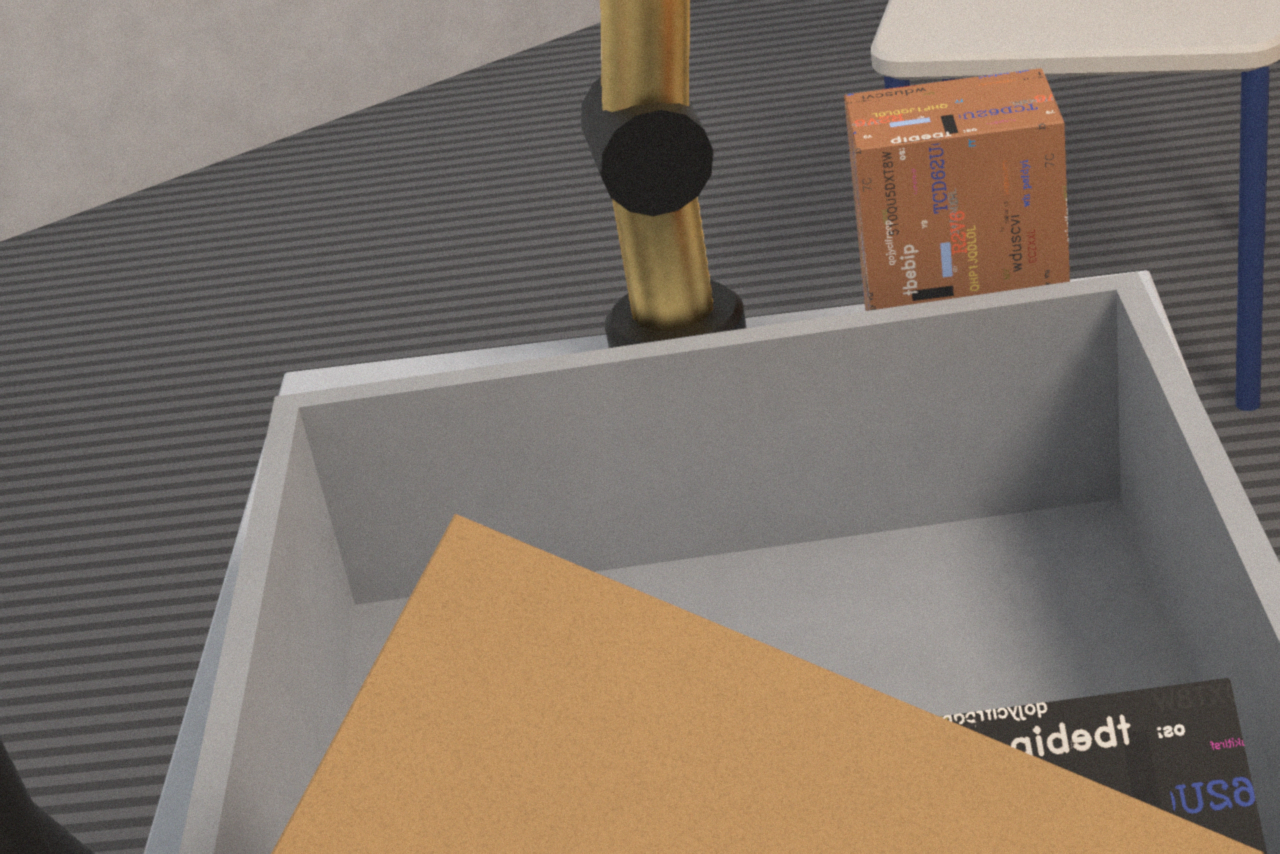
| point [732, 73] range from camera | 132.6 inches |
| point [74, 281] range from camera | 121.8 inches |
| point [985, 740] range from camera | 23.6 inches |
